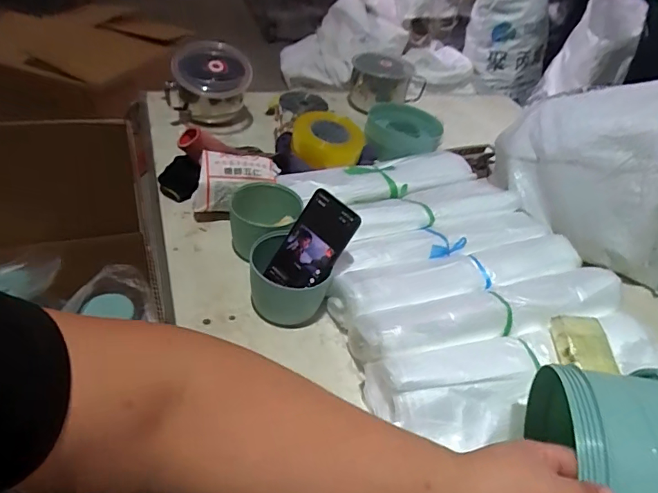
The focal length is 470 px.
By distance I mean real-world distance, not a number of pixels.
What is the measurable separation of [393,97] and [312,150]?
28.0 centimetres

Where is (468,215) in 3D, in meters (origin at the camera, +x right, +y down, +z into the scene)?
(0.221, -0.049, 0.746)

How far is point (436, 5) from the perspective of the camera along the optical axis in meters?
1.72

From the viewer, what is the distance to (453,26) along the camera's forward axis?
1.78 m

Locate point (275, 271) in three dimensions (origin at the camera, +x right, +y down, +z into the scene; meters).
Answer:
(-0.069, 0.032, 0.596)

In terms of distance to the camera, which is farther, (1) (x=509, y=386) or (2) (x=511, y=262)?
(2) (x=511, y=262)

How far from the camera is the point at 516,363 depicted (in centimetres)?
53.7

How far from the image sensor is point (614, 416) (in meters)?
0.38

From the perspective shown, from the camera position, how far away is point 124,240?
0.87 m

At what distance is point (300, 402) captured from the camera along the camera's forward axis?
0.29 metres

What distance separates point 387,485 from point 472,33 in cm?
179.4

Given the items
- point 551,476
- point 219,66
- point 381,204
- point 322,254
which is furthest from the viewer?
point 219,66

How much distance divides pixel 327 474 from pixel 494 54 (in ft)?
5.92

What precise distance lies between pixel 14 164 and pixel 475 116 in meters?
0.94

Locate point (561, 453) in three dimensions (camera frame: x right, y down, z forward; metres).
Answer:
(0.172, 0.153, 0.349)

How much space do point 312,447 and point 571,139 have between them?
0.65 m

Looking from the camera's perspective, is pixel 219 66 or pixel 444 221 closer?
pixel 444 221

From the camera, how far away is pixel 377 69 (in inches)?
38.56

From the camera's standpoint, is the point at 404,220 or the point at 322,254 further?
the point at 404,220

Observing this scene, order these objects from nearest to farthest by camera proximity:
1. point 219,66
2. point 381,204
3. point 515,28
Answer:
point 381,204 → point 219,66 → point 515,28

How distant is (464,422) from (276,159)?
477mm

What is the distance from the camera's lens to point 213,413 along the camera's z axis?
266mm

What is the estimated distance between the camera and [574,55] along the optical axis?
1610 mm
